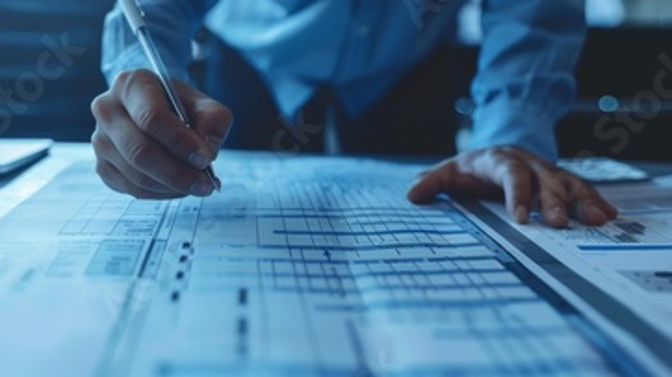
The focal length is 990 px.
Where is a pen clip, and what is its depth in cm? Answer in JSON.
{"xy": [129, 4], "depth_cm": 66.4}
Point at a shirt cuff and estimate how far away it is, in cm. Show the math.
Pixel: (515, 129)
Opposite edges: (474, 119), (554, 136)
Size in the image = √((554 − 474)² + (136 − 119)²) = 82 px
Real size ≈ 6.4 cm
Distance = focal length × real size ÷ size in the image = 990 × 6.4 ÷ 82 = 77.3 cm
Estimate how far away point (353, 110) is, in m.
1.03
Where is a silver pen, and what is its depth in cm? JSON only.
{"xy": [153, 54], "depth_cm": 62.1}
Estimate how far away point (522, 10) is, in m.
0.84
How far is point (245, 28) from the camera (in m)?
1.03
